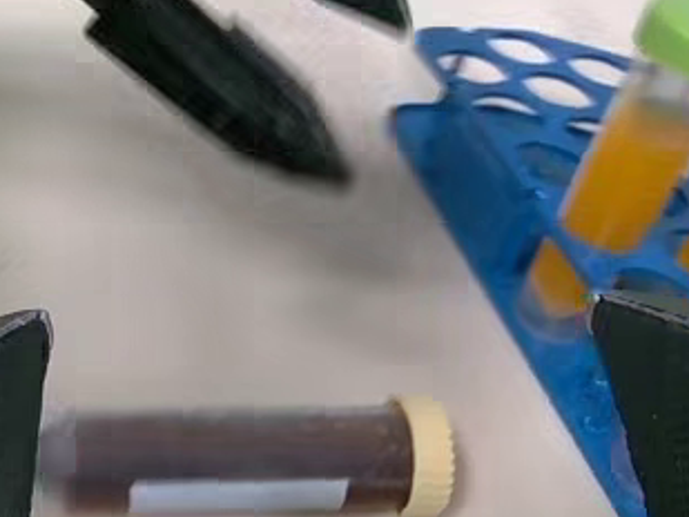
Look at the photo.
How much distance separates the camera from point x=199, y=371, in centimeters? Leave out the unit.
26.2
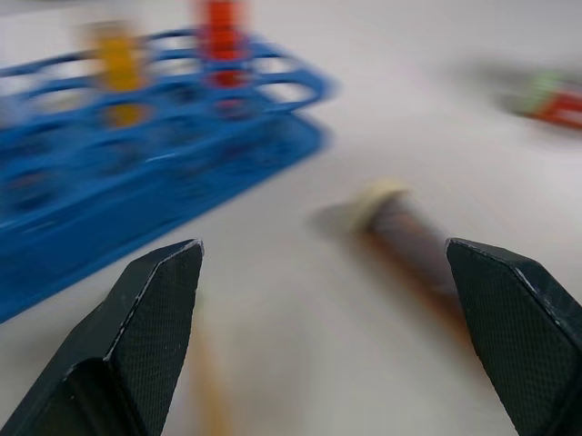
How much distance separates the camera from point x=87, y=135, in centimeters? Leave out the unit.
17.8
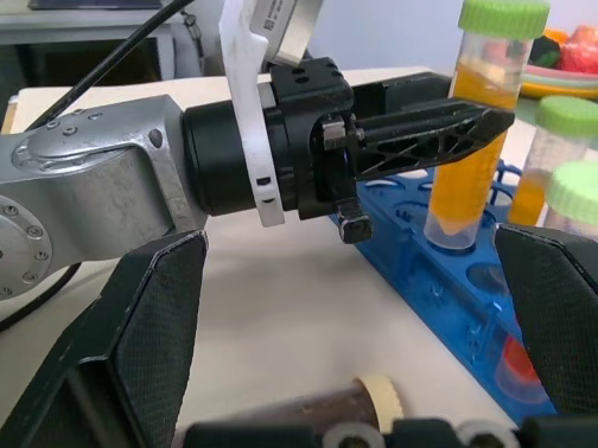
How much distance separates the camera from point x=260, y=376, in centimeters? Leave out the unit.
22.6
